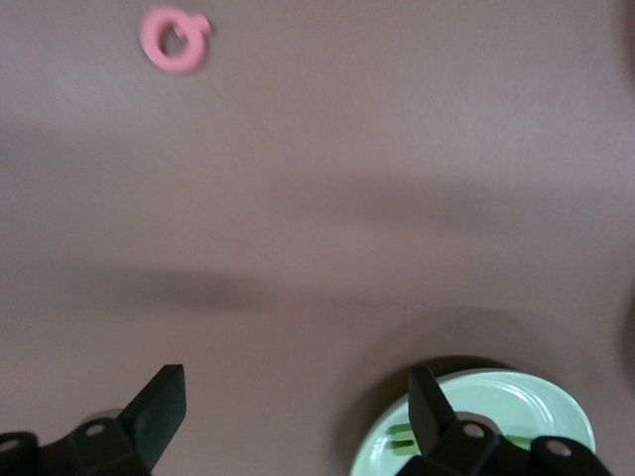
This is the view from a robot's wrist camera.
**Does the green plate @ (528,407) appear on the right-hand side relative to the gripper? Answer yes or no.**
yes

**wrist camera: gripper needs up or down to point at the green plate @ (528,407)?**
down

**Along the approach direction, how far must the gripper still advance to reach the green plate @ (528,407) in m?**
0.138 m

